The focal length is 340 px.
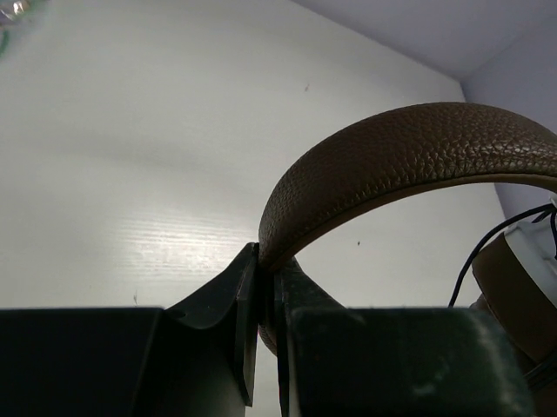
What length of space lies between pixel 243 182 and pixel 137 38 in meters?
0.209

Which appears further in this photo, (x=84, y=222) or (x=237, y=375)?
(x=84, y=222)

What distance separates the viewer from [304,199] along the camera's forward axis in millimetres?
101

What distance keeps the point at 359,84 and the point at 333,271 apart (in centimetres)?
34.5

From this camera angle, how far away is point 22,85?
0.312 m

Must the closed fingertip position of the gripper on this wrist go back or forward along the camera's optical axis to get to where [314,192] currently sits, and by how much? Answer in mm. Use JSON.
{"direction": "back", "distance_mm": 51}

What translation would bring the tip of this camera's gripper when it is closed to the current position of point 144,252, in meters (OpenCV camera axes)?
(-0.120, 0.020, 0.163)

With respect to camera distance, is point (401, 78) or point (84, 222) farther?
point (401, 78)

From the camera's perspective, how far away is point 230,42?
1.530ft

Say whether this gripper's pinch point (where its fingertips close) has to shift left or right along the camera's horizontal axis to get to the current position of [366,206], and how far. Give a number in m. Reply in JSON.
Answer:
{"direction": "right", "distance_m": 0.029}

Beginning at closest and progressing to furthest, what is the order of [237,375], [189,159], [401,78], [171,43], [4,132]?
1. [237,375]
2. [4,132]
3. [189,159]
4. [171,43]
5. [401,78]

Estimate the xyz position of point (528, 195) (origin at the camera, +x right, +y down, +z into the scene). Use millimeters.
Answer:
(475, -34, 646)

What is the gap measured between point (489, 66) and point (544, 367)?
0.785 m

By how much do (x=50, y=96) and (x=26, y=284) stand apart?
179 mm

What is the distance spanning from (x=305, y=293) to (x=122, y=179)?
0.956ft

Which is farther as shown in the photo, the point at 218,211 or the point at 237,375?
the point at 218,211

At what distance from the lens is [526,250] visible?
0.150 meters

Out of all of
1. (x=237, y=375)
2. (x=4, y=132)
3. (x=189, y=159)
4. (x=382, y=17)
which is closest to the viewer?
(x=237, y=375)

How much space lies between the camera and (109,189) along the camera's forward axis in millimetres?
317

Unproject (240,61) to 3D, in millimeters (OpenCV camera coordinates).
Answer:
(-55, -208, 463)

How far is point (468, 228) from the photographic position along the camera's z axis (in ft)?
1.923

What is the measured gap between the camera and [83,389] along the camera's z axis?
3.0 cm

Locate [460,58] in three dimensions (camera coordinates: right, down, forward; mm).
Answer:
(388, -335, 728)

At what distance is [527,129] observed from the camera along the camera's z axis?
0.088 metres

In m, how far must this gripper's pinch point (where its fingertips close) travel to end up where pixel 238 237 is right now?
0.220

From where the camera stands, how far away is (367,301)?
16.51 inches

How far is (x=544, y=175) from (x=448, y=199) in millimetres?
555
